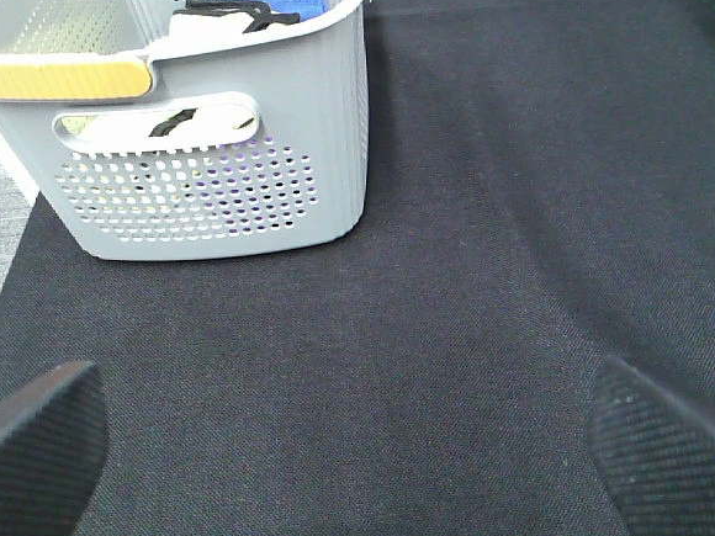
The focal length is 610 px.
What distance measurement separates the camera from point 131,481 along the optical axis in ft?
1.122

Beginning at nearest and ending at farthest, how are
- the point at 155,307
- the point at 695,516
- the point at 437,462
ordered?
the point at 695,516
the point at 437,462
the point at 155,307

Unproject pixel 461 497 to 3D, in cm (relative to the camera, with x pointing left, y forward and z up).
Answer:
(-5.4, 32.3, -11.8)

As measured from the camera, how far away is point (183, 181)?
36.3 cm

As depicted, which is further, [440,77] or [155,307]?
[440,77]

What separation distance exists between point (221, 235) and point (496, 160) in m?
0.216

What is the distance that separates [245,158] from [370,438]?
6.87 inches

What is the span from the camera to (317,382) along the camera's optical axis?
36.9 centimetres

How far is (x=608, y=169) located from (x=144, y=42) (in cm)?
43.7

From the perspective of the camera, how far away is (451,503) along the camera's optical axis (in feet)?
1.056

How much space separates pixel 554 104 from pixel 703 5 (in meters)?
0.208

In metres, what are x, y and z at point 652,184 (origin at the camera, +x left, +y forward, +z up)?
(-0.211, 0.440, 0.060)

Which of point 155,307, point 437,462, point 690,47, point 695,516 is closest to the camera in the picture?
point 695,516

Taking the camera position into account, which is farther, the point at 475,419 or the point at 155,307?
the point at 155,307

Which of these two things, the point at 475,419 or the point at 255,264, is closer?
the point at 475,419

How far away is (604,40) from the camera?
550mm

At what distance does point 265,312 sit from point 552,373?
0.597ft

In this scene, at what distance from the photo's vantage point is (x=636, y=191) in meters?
0.438

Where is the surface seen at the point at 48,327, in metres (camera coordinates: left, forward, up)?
(0.207, 0.409, -0.039)

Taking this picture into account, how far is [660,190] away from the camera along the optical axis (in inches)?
17.19

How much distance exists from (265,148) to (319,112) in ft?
0.127

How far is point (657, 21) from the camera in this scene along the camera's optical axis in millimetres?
560

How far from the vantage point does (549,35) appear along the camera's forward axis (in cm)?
56.2
